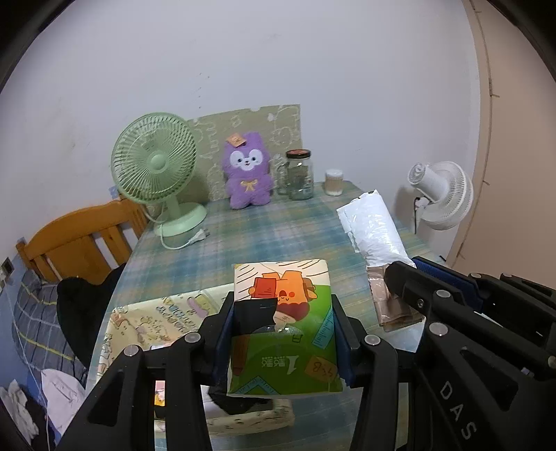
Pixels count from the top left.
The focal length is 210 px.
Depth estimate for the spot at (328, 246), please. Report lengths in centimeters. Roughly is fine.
I'd estimate 43 centimeters.
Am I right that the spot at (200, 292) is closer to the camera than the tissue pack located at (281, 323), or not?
No.
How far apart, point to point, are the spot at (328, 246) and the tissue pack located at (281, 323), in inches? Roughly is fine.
Looks like 14 inches.
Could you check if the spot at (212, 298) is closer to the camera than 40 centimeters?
Yes.
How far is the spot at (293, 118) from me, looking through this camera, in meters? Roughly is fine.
Somewhere near 0.58 meters.
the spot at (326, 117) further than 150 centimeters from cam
No.
